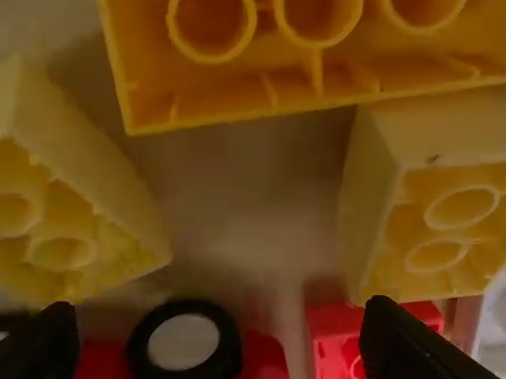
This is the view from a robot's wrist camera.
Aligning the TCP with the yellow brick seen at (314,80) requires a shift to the right.
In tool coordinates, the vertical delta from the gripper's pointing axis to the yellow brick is 5.1 centimetres up.
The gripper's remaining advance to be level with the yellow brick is 0.8 centimetres.
